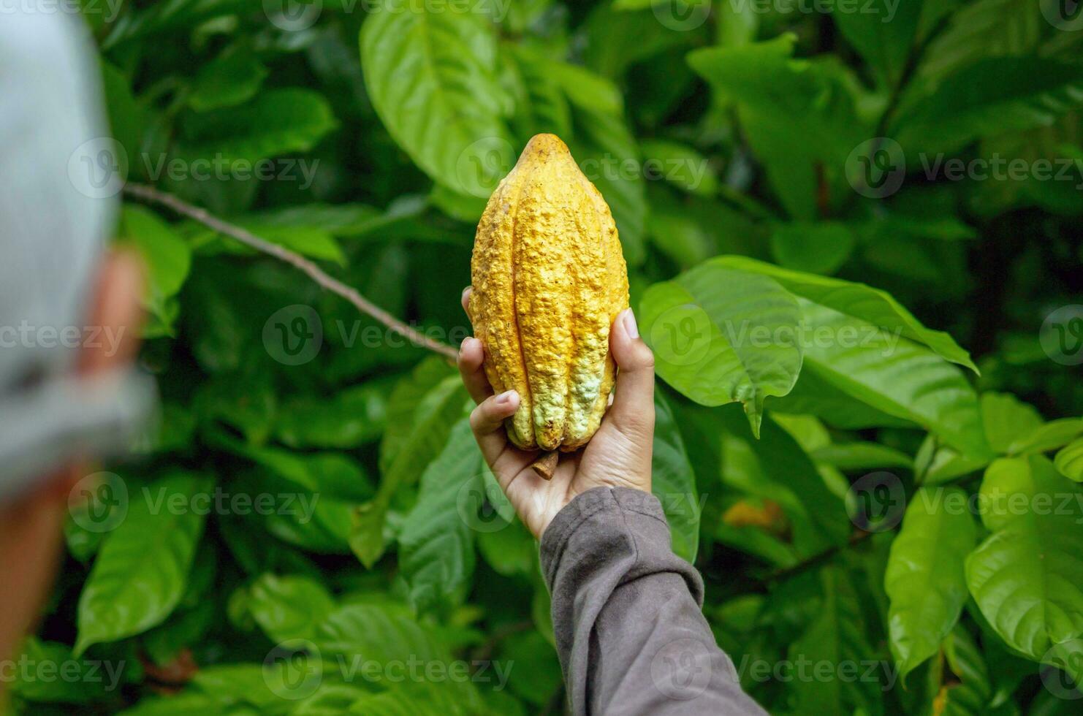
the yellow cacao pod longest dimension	170 millimeters
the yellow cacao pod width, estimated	85 millimeters
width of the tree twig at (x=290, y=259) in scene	8 millimeters
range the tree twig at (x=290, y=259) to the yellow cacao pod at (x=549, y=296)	261 millimeters
